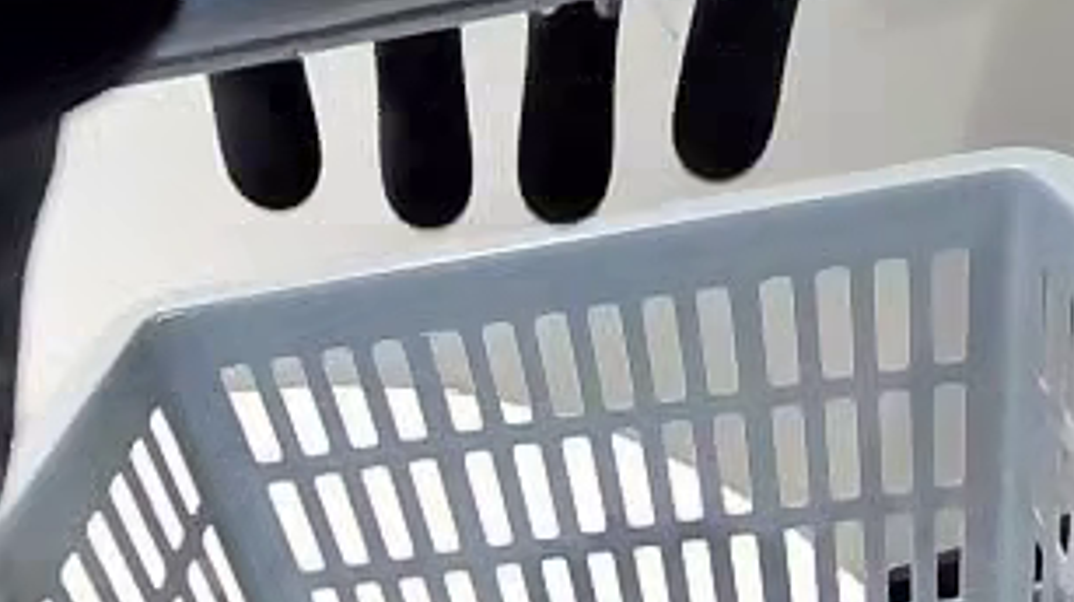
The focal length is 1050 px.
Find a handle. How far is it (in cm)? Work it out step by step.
Pixel: (253, 155)
Opposite edges: (223, 147), (315, 128)
Size in the image = sqrt((315 - 223)^2 + (147 - 128)^2) = 94 px
Real size ≈ 1.3 cm
Depth = focal length * real size / size in the image = 1050 * 1.3 / 94 = 14.5 cm
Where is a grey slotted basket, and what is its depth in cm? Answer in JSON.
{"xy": [869, 565], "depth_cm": 30.3}
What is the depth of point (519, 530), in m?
0.314
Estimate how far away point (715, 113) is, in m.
0.138
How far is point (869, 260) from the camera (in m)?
0.276
